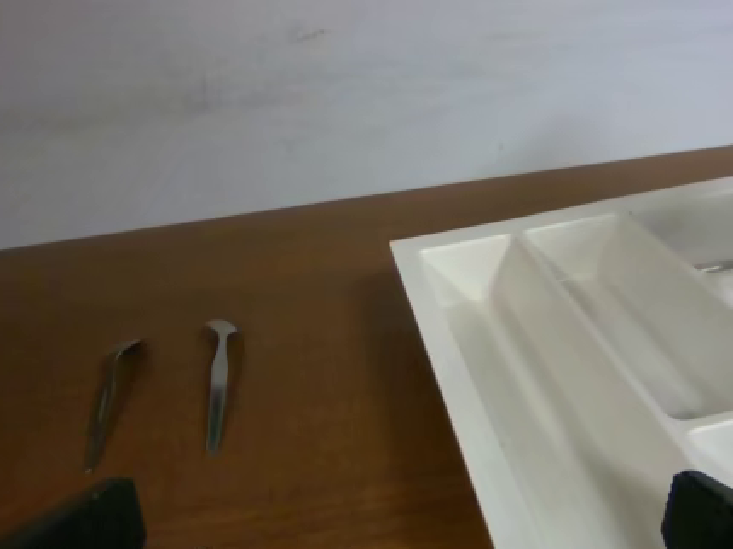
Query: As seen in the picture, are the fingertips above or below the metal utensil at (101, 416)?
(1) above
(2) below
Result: 2
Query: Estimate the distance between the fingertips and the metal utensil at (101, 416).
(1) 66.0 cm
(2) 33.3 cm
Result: 2
